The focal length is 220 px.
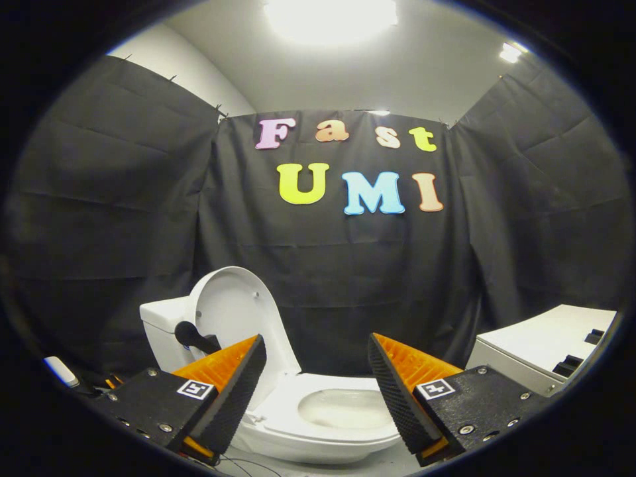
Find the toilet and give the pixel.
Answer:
(317, 424)

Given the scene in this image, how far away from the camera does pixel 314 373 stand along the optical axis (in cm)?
103.8

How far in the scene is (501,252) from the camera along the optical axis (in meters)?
0.832

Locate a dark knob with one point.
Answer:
(191, 336)

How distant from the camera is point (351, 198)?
116.4 centimetres

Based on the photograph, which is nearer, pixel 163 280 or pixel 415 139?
pixel 163 280

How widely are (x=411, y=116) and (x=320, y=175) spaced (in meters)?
0.908

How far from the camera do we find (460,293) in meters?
1.031

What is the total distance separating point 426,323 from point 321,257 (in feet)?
2.509

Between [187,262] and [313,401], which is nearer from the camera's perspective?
[313,401]

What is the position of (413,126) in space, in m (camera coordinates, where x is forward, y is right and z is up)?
(1.234, 0.662, 0.913)

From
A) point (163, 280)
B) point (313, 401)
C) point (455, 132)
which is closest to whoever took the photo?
point (313, 401)

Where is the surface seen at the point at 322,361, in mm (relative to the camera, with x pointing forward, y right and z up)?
(1049, 19, -798)

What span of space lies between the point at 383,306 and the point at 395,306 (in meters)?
0.070

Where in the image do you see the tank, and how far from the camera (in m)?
(161, 324), 0.285 m

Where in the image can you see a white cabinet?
(545, 348)

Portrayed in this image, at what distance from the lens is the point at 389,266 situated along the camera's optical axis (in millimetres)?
1104

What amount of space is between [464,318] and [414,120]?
1.564m

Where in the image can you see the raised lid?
[237,311]

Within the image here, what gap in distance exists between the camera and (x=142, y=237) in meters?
0.822

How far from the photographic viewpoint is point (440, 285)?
1.081 metres

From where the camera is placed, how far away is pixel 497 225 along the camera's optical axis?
86.9 cm
